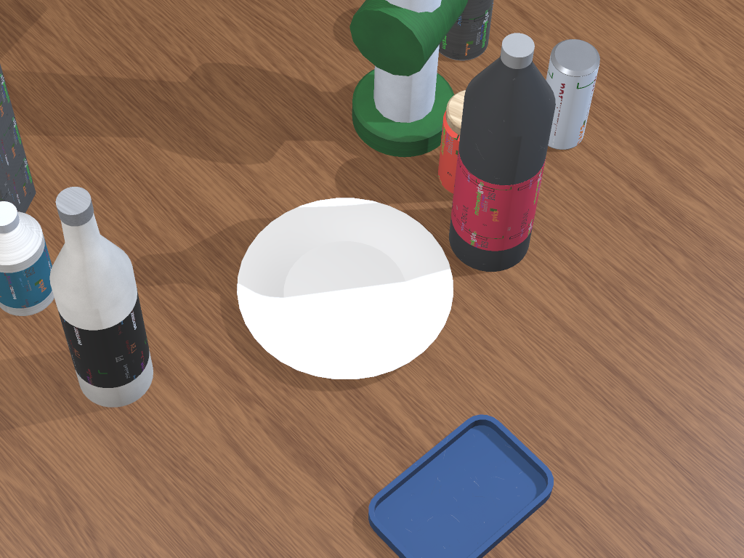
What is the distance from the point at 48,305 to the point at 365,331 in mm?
334

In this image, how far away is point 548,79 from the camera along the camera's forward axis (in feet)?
5.381

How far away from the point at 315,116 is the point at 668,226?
16.44 inches

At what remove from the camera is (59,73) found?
176.1 cm

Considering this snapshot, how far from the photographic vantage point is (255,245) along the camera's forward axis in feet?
5.295

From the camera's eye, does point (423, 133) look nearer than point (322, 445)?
No

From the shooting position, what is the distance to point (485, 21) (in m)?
1.738

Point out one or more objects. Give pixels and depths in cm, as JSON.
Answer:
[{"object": "plate", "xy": [345, 288], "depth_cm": 160.1}, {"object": "bottle", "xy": [99, 307], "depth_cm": 136.7}]

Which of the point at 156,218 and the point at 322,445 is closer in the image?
the point at 322,445

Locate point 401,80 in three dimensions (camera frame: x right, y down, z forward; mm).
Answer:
(32, -214, 1627)

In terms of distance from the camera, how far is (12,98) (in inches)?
68.46

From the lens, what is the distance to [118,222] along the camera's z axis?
5.401ft

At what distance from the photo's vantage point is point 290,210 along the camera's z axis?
1.639 meters

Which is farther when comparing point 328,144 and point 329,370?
point 328,144

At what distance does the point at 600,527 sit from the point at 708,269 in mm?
333

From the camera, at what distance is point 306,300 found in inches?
62.67

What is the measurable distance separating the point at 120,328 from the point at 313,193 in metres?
0.344

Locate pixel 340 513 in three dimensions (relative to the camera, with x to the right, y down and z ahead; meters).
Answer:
(-0.031, 0.227, 1.464)
